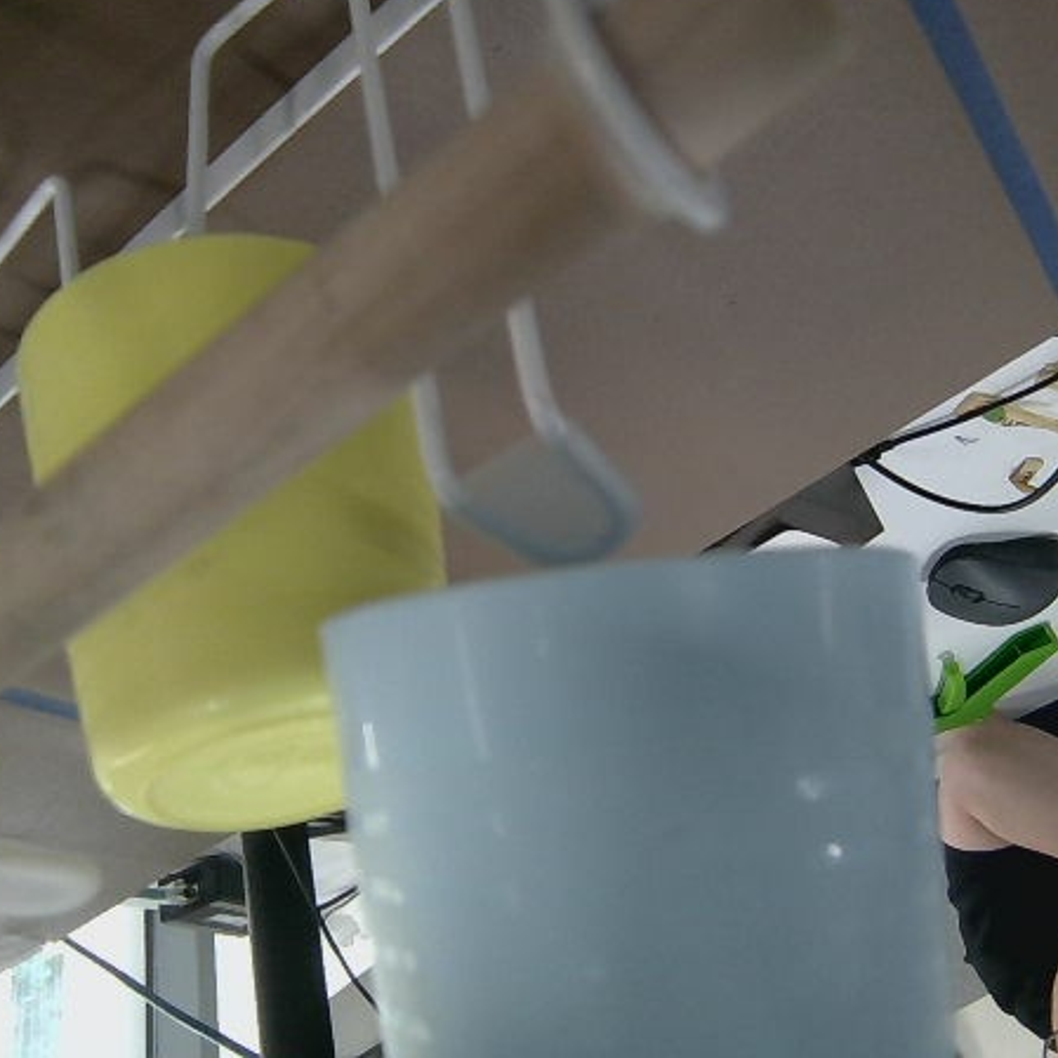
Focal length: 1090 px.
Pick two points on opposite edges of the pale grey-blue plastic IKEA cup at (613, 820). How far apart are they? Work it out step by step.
Actual size ≈ 5.8 cm
Edges: (354, 839), (930, 797)
Size in the image = √((930 − 354)² + (839 − 797)²) = 578 px
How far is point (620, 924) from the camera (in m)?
0.09
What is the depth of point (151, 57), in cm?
24.0
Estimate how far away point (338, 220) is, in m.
0.28
